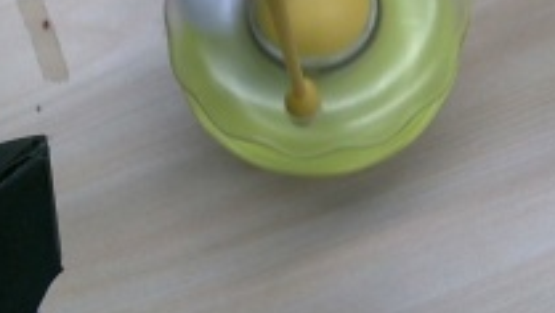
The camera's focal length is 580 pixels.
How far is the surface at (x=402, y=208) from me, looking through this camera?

About 21.0 centimetres

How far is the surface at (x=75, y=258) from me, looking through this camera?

About 20.9 centimetres

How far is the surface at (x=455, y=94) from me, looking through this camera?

About 21.3 centimetres

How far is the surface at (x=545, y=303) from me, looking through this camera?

About 20.6 centimetres

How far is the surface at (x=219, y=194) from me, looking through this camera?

About 21.1 centimetres

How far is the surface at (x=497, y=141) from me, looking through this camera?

About 21.2 centimetres

